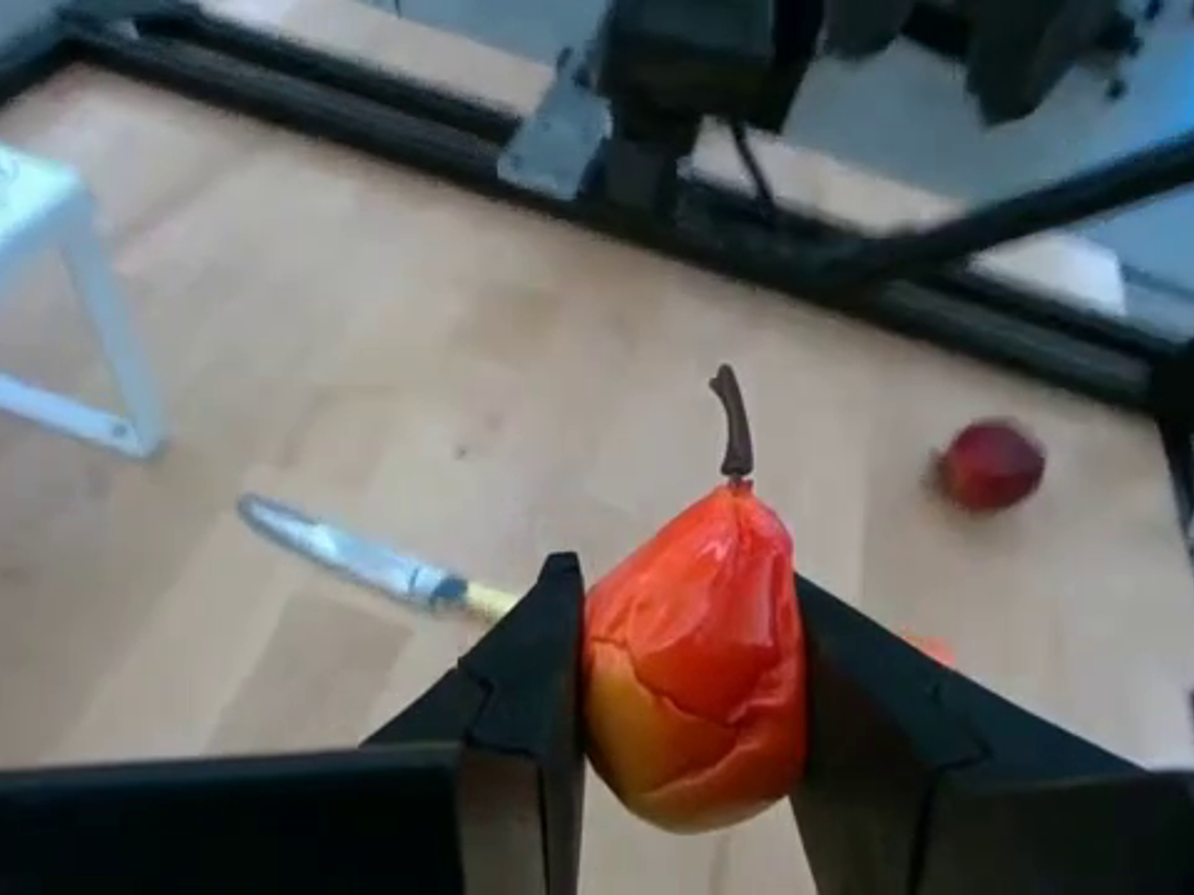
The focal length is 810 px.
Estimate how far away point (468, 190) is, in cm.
50.3
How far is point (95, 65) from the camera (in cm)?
50.6
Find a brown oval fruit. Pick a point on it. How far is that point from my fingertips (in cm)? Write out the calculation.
Where the fingertips would meet: at (678, 596), depth ≈ 11.0 cm
Brown oval fruit: at (991, 461), depth ≈ 40.3 cm
Ahead = object depth - fingertip depth = 40.3 - 11.0 = 29.3 cm
Right of the fingertips ≈ 18.5 cm
Down from the fingertips ≈ -1.7 cm
Straight-line distance = sqrt(ahead^2 + right^2 + down^2) = sqrt(29.3^2 + 18.5^2 + (-1.7)^2) = 34.7 cm
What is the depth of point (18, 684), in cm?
28.5
